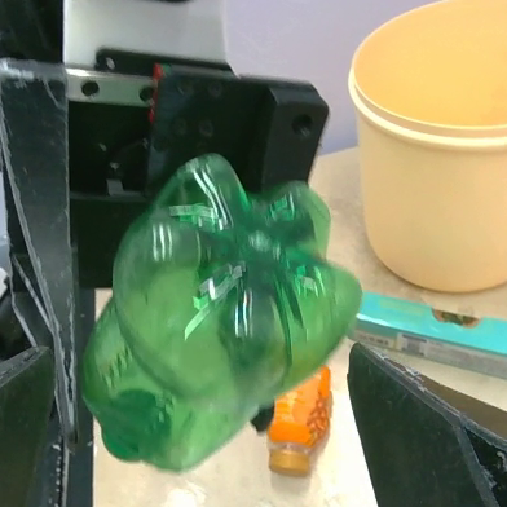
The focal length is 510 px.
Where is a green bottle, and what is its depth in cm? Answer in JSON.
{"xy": [229, 305], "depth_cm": 11.0}
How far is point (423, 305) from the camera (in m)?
0.551
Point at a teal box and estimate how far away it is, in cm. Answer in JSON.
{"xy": [499, 348], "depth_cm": 49.9}
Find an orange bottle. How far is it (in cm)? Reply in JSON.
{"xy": [299, 426], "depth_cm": 50.6}
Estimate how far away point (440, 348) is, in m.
0.537
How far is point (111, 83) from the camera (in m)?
0.175
